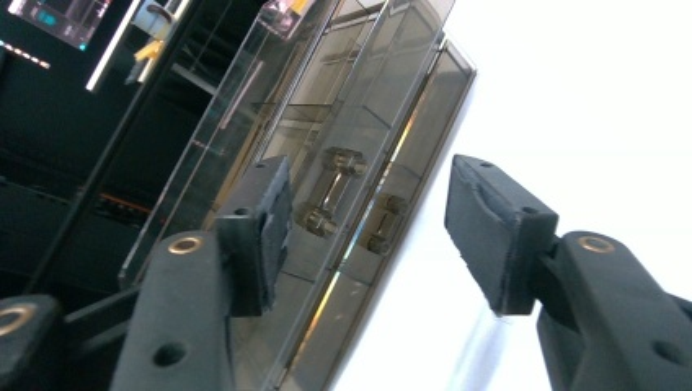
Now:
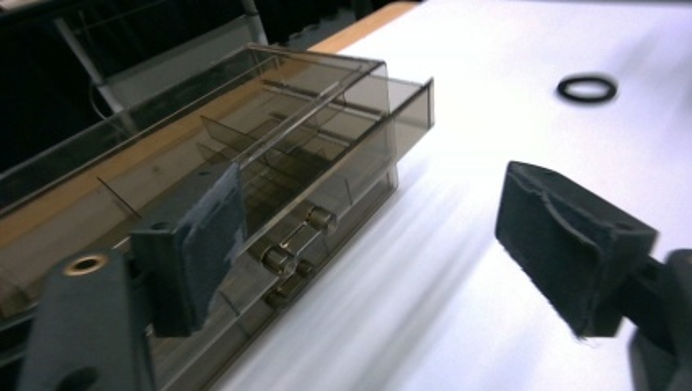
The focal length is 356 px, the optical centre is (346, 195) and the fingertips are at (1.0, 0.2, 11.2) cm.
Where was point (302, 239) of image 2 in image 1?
[338, 191]
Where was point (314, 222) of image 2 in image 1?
[343, 169]
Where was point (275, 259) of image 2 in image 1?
[313, 224]
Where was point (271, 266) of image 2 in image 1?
[312, 231]
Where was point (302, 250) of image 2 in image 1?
[338, 203]
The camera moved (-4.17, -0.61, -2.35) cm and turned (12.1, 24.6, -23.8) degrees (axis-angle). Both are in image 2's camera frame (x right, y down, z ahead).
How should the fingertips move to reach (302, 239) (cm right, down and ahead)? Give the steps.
Match in image 1: (338, 191)
Lens distortion: small
Corrected for the turn = (338, 191) rotated by (-12.1, -24.6, 23.8) degrees = (162, 232)
Parallax in x = 162 - 302 = -140 px
Pixels from centre = 162 - 346 = -184 px
Depth = (focal length × move right - pixels from centre × move ahead) / parallax = (356 × (-4.17) - (-184) × (-2.35)) / (-140) = (-1484.52 - 432.4) / (-140) = -1916.92 / (-140) = 13.7 cm
Right of the camera = (x - centre x) × depth / focal length = (302 - 346) × 13.7 / 356 = -1.7 cm
Down from the camera = (y - centre y) × depth / focal length = (239 - 195) × 13.7 / 356 = 1.7 cm
Offset = (right, down, depth) - fingertips = (-1.7, 1.7, 13.7) - (1.0, 0.2, 11.2) = (-2.7, 1.5, 2.5) cm
Between the fingers? no
